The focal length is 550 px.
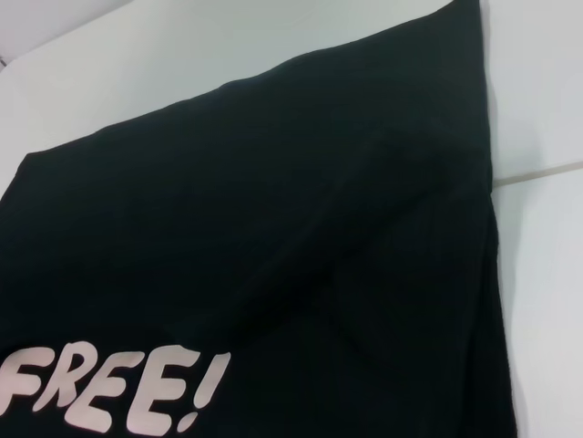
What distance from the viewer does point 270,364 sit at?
0.302 m

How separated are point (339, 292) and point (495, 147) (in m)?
0.134

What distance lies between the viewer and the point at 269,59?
557 millimetres

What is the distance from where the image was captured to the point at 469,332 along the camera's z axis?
0.260 m

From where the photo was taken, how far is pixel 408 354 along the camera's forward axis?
26.5 centimetres

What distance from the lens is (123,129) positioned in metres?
0.597

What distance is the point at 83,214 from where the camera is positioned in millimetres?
500

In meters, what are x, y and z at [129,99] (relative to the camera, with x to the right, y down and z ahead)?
(-0.197, -0.143, 0.655)

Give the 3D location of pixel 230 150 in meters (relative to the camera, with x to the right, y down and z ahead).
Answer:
(-0.057, -0.060, 0.468)

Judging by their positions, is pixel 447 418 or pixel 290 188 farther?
pixel 290 188

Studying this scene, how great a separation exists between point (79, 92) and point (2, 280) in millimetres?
344

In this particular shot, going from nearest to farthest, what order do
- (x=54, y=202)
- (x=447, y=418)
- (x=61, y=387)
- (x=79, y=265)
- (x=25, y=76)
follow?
(x=447, y=418)
(x=61, y=387)
(x=79, y=265)
(x=54, y=202)
(x=25, y=76)

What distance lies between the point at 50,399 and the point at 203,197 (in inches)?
6.96

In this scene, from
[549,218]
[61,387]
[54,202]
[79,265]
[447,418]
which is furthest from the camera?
[54,202]

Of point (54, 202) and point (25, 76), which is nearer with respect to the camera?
point (54, 202)

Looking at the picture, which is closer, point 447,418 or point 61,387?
point 447,418

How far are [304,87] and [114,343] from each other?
0.256 metres

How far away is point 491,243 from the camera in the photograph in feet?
0.952

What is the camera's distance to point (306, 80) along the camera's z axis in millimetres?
478

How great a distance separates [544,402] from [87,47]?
83.2 centimetres

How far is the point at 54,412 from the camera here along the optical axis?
35.5 centimetres

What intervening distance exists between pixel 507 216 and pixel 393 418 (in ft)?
0.420

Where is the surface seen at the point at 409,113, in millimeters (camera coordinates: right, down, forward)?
(79, -75, 389)
